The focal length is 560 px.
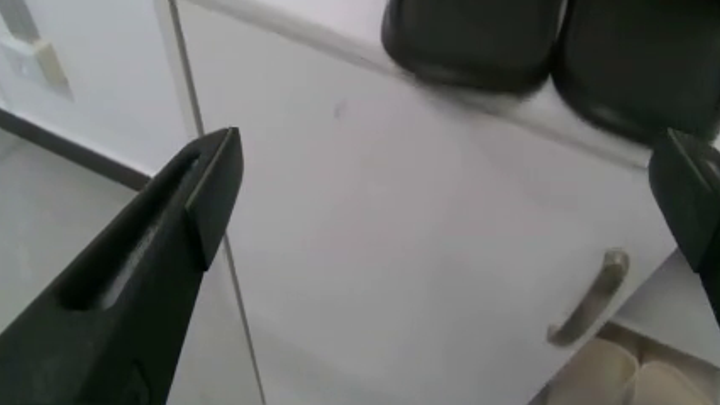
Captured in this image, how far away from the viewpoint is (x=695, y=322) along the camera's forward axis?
1.385 feet

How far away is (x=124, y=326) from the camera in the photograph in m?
0.078

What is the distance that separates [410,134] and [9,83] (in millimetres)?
1078

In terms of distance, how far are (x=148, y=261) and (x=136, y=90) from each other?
88.8 centimetres

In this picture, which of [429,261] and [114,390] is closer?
[114,390]

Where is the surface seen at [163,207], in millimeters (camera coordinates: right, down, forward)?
(-34, 1, 99)

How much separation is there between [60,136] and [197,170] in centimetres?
116.1

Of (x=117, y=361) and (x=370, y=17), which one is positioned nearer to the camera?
(x=117, y=361)

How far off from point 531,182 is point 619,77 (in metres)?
0.062

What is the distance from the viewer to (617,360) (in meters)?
0.601

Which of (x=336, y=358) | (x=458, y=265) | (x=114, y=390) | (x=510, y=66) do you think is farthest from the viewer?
(x=336, y=358)

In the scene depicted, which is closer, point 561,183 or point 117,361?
point 117,361

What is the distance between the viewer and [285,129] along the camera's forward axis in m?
0.289

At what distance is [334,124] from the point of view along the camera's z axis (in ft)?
0.889

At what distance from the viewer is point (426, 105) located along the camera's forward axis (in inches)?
9.32

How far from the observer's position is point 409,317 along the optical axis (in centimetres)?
38.4

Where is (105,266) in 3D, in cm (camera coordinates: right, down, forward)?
(-3.8, 1.0, 8.7)

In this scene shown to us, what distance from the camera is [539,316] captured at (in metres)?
0.316

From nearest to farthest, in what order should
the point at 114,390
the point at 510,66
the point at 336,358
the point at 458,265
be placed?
the point at 114,390 < the point at 510,66 < the point at 458,265 < the point at 336,358

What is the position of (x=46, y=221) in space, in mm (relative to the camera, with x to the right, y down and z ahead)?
(-591, 33, 1095)

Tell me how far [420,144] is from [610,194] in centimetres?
8.7

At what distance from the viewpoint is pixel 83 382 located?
0.069 m

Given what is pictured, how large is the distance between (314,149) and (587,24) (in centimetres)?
14.8
